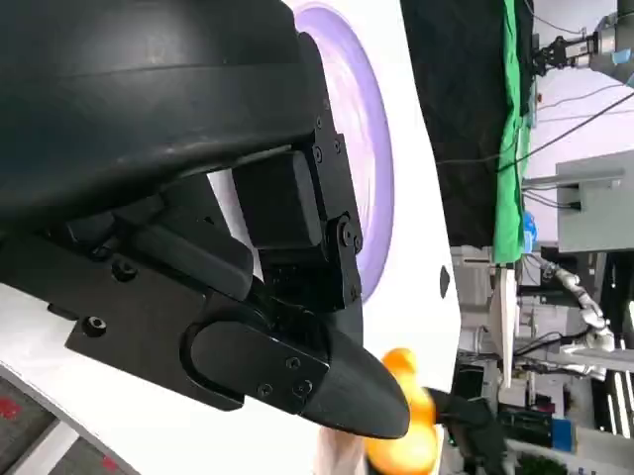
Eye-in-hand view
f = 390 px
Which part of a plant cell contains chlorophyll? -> The chloroplasts
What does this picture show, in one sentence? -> It shows a close-up of a black robotic gripper over a white table, with a purple-rimmed round item and a blurry orange object nearby, in a busy workspace.
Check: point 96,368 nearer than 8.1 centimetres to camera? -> no
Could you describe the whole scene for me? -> A black robotic gripper fills much of the view above a white tabletop, with a round purple-rimmed item partly hidden behind it and a blurry orange object near its tip. Beyond the table there is black and green fabric, and the background looks like a cluttered lab or workshop with cables and other robotic equipment. The background appears turned on its side.
